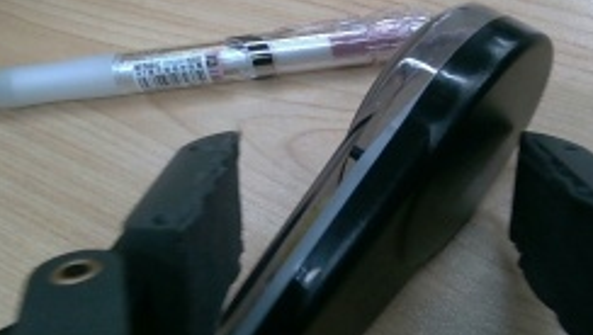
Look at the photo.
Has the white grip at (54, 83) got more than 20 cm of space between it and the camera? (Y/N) N
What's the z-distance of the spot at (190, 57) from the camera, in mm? 141 mm
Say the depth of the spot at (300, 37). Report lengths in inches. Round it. 5 in
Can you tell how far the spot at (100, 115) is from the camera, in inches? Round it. 6 in
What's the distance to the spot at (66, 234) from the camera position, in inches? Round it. 5 in
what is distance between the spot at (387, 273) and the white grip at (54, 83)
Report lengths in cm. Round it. 11 cm
